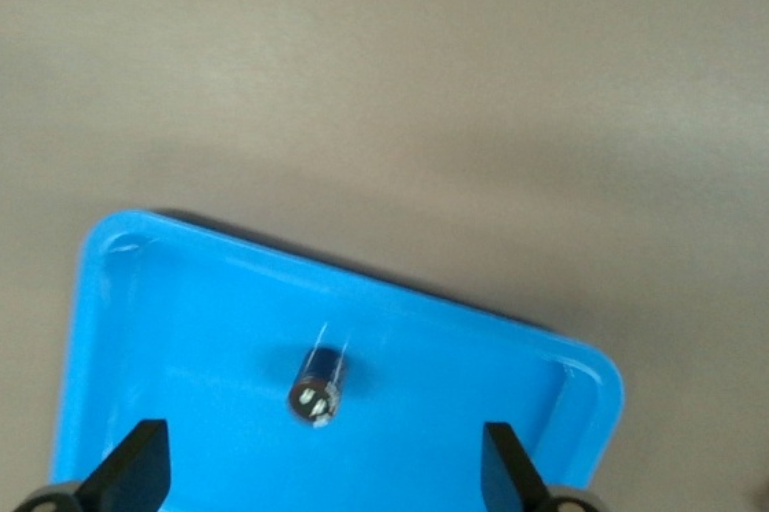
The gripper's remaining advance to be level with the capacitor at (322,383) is 13.7 cm.
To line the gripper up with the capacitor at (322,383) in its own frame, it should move 1.1 cm to the left and 2.6 cm down.
